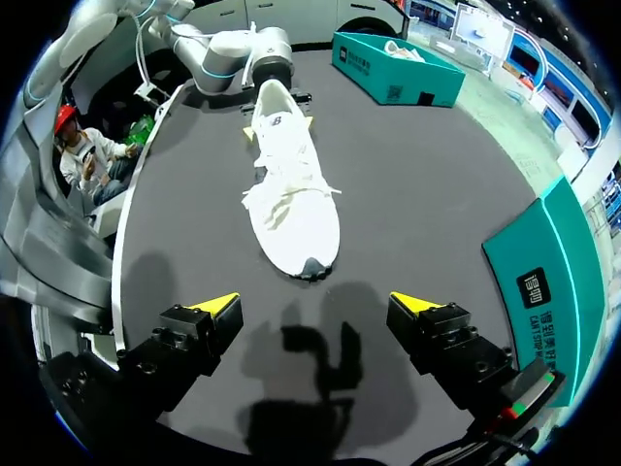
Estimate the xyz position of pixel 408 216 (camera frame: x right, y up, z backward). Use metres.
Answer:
(0.144, 0.012, -0.284)

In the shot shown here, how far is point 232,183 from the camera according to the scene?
0.322 meters

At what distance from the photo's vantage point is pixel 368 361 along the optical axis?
0.634 feet

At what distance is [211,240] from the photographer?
27.2cm

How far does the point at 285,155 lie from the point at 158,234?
0.842 feet

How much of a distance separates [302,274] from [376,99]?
477 mm

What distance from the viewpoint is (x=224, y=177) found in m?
0.329

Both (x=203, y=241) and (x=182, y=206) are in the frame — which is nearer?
(x=203, y=241)

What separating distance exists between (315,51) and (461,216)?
94.7cm

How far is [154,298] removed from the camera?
0.227 meters

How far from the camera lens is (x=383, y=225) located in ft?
0.908

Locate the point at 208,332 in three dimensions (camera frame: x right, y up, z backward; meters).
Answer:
(-0.044, -0.046, -0.070)

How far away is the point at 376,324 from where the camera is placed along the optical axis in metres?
0.215

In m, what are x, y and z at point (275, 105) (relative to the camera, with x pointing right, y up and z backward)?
(-0.057, 0.181, -0.274)

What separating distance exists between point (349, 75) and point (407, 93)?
20.8 centimetres

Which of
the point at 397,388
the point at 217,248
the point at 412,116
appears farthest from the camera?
the point at 412,116

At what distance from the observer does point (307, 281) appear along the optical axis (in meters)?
0.243

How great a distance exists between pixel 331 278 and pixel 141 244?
329 millimetres

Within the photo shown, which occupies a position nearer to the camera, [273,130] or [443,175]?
[273,130]

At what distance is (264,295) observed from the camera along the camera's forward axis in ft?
0.771

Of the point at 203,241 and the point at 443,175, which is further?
the point at 443,175

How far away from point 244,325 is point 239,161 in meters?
0.273

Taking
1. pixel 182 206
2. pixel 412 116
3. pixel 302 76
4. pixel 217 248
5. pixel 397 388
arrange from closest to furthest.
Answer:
pixel 397 388 < pixel 217 248 < pixel 182 206 < pixel 412 116 < pixel 302 76
